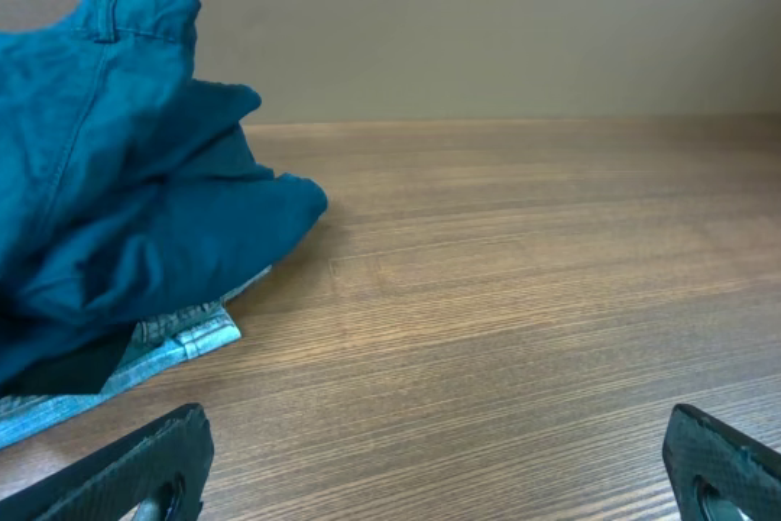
Query: Checking: how far is the blue cloth near column 138, row 216 from my camera right now, in mm? Just the number.
Result: 257
Query: how far left or right do the fingers have to go to be in line with the blue cloth near column 138, row 216
(in mm) Just the number. Positive means right.
Result: -167
